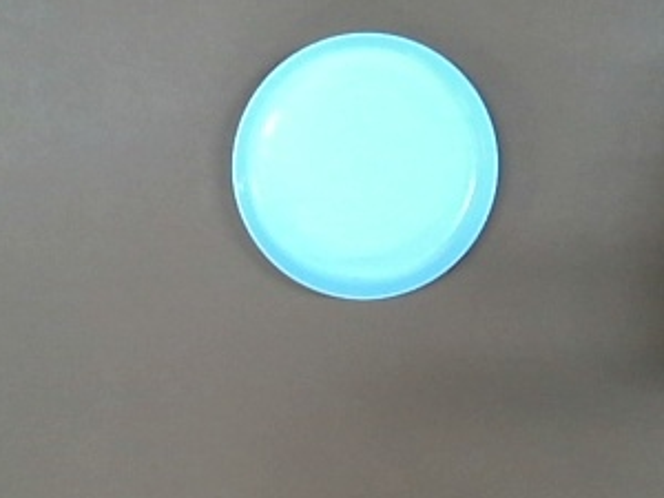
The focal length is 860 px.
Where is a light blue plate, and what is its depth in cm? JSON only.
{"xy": [364, 144], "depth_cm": 61.0}
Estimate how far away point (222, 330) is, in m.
0.638
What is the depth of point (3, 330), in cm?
64.2
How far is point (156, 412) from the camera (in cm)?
64.8
